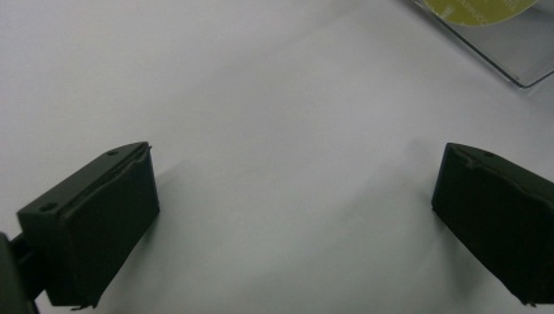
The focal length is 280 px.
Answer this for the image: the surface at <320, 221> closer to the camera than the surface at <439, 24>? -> yes
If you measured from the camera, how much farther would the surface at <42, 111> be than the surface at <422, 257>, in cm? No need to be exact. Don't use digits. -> two centimetres
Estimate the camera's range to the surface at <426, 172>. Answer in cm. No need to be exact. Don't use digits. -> ten centimetres
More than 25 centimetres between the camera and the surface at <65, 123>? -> no
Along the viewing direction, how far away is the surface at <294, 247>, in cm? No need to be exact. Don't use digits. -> nine centimetres
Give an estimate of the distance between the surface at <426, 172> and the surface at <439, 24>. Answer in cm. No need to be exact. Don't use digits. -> eight centimetres
